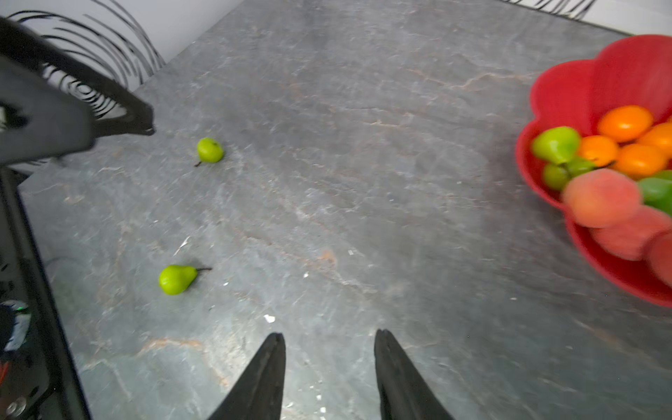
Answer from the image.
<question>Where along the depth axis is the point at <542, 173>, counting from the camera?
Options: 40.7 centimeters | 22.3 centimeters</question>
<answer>22.3 centimeters</answer>
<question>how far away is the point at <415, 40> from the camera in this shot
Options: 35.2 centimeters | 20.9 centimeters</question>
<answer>35.2 centimeters</answer>
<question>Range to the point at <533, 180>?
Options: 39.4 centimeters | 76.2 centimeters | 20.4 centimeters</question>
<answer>20.4 centimeters</answer>
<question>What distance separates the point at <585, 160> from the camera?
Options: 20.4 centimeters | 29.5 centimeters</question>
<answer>20.4 centimeters</answer>
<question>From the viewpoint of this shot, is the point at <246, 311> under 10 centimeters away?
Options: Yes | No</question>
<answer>No</answer>
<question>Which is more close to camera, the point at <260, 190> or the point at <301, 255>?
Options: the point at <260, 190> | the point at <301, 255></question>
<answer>the point at <301, 255></answer>
